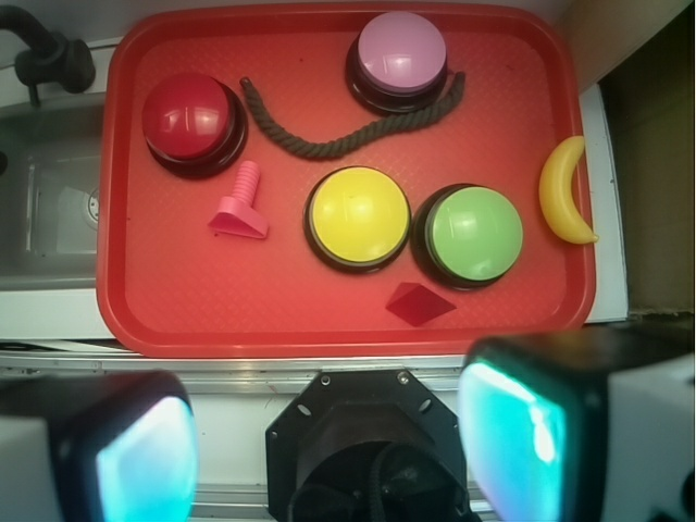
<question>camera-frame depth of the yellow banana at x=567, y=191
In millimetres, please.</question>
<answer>283 millimetres</answer>
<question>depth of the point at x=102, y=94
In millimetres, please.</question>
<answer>310 millimetres</answer>
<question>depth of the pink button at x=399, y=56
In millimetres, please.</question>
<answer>273 millimetres</answer>
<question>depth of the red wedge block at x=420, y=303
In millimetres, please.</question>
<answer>291 millimetres</answer>
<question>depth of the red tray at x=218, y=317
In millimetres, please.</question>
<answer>290 millimetres</answer>
